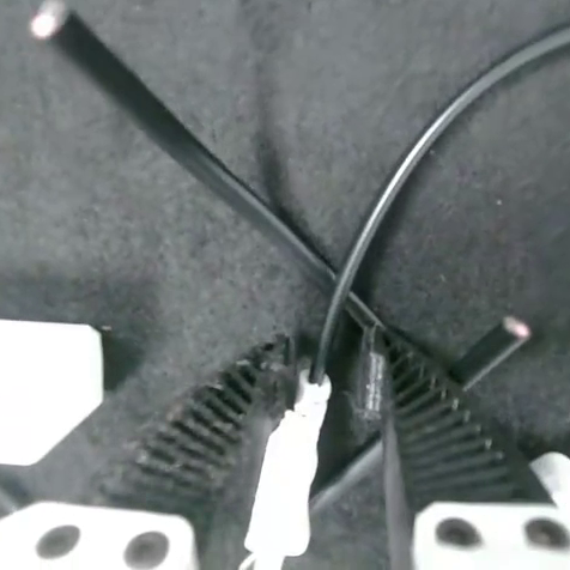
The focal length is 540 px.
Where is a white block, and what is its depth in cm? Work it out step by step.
Pixel: (28, 377)
Edges: (28, 322), (28, 464)
Size in the image = 464 - 322 = 142 px
Physical size ≈ 2.9 cm
Depth = focal length × physical size / size in the image = 540 × 2.9 / 142 = 11.0 cm
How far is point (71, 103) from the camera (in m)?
0.103
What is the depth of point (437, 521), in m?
0.076
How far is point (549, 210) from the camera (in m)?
0.104
